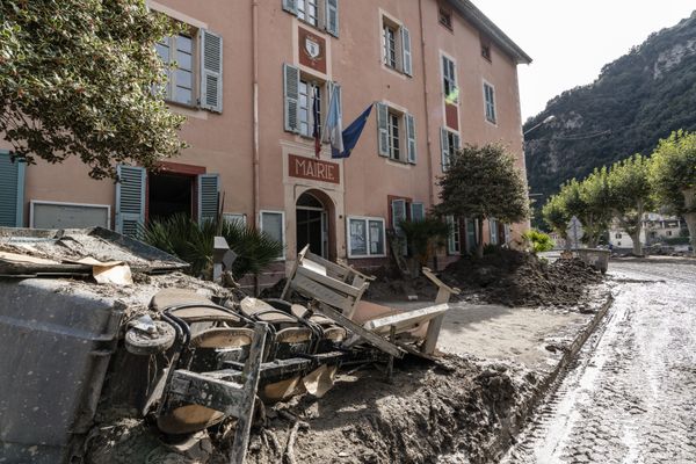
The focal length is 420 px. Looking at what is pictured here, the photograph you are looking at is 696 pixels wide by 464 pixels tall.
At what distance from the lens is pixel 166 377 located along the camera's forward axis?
1.94 meters

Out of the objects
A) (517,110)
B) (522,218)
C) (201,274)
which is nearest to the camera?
(201,274)

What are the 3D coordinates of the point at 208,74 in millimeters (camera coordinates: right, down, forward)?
(-2799, -3147, 8320)

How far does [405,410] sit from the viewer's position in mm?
3027

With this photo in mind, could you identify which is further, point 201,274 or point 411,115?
point 411,115

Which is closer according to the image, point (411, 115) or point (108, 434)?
point (108, 434)

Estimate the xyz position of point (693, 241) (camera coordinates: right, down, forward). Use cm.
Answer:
(2155, 62, 2595)

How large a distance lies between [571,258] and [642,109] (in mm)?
59619

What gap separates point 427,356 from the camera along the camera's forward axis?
3.92 meters

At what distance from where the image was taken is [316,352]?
9.86ft

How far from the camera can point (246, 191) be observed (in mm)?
8773

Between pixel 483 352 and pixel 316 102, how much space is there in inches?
309

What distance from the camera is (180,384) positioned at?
1818 mm

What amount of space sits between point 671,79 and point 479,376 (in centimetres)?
7923

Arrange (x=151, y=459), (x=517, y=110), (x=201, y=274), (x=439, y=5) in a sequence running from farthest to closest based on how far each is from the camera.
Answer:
1. (x=517, y=110)
2. (x=439, y=5)
3. (x=201, y=274)
4. (x=151, y=459)

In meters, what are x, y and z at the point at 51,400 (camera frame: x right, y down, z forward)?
(-1.24, 0.71, 1.75)

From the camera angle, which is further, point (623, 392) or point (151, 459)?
point (623, 392)

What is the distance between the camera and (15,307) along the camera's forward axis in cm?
196

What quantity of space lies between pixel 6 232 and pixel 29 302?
1.35 meters

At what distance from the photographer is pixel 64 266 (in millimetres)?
2229

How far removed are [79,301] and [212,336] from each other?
0.61 m

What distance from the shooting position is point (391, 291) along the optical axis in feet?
34.5

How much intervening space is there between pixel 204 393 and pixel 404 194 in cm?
1152
